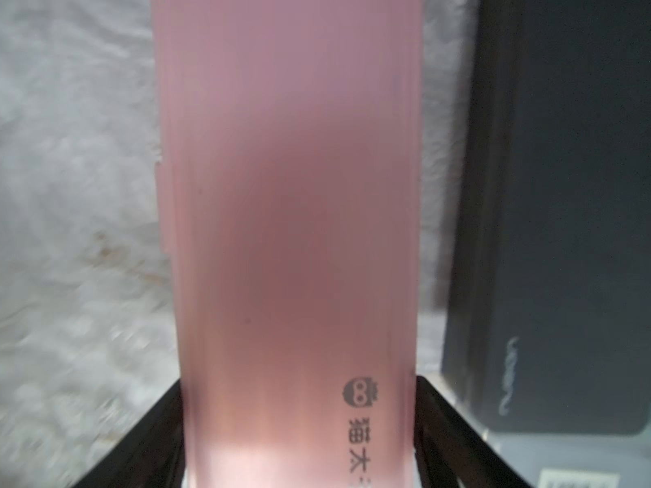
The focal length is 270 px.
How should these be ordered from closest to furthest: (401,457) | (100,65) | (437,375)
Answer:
1. (401,457)
2. (100,65)
3. (437,375)

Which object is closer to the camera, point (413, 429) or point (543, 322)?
point (413, 429)

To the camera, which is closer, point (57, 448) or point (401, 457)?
point (401, 457)

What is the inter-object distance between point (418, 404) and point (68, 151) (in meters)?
0.155

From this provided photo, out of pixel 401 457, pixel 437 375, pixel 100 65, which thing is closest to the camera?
pixel 401 457

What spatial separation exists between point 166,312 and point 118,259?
29 millimetres

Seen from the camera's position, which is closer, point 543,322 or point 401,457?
point 401,457

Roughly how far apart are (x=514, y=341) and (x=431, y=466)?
0.057 metres

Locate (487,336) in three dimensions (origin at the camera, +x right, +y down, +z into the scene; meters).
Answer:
(0.063, 0.034, 0.113)

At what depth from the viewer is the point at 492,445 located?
11.3 centimetres

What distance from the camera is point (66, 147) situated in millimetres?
101

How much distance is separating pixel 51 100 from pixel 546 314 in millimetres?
208

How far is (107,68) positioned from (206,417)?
12.4cm

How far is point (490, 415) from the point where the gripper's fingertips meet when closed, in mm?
75

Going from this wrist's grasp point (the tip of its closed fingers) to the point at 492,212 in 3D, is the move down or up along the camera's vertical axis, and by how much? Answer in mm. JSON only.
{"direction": "up", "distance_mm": 61}

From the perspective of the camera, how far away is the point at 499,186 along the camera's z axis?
108 mm

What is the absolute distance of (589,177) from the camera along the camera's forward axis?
4.25 inches

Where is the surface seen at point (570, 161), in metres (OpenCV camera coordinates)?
(0.089, -0.028, 0.107)

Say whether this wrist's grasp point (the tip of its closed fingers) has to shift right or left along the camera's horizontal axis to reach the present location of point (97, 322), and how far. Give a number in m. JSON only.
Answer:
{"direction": "left", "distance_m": 0.091}

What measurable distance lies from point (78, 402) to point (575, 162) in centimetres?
22.0

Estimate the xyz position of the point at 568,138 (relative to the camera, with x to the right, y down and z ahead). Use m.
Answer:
(0.087, -0.036, 0.106)

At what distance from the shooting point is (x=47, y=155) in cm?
10.0

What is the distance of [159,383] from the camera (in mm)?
116

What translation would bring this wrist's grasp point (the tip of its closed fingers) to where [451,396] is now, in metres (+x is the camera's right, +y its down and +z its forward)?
(0.064, 0.015, 0.035)

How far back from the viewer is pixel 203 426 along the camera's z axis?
0.233ft

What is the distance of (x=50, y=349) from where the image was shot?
0.108 m

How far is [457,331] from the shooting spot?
122 millimetres
